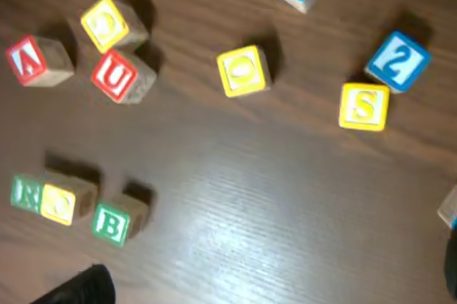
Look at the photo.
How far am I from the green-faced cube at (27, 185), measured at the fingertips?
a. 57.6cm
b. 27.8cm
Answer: b.
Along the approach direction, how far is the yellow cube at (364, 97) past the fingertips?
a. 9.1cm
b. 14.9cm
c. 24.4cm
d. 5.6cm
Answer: b.
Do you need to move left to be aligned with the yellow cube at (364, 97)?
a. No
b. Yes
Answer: a.
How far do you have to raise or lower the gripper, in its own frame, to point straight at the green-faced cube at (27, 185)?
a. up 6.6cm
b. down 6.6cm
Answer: b.
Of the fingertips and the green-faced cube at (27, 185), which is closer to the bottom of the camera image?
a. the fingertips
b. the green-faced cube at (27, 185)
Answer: a.
